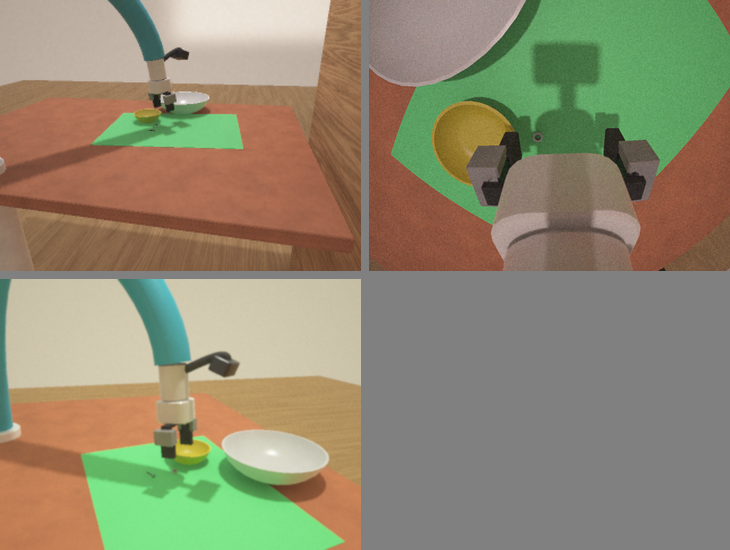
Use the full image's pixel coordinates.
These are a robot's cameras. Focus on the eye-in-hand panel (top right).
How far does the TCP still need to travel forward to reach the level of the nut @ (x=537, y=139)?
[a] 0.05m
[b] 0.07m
a
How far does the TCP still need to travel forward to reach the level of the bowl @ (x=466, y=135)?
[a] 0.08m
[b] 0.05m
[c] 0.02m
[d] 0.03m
b
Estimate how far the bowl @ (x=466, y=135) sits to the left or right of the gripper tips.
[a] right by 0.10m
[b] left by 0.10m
b
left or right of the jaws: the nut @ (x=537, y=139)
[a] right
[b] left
b
